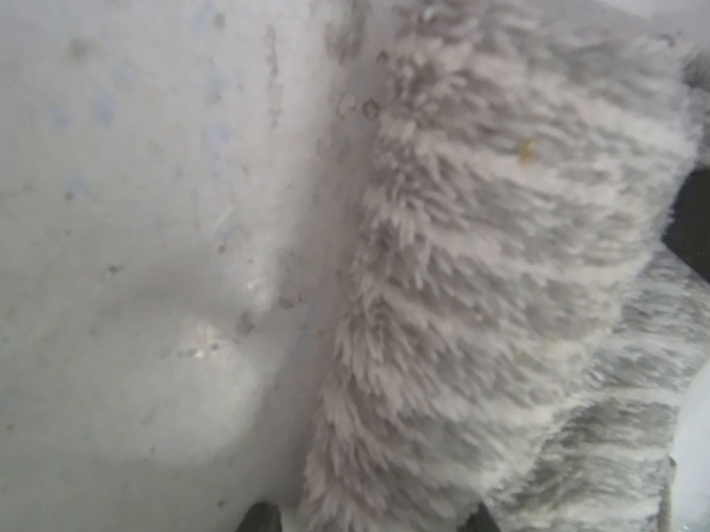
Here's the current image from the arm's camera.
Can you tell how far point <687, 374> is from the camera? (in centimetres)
11.4

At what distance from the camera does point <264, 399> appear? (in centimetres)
8.8

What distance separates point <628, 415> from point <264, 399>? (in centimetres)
7.9

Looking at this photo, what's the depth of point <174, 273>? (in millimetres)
70

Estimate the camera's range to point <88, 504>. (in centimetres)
7.5

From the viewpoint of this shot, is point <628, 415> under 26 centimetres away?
yep

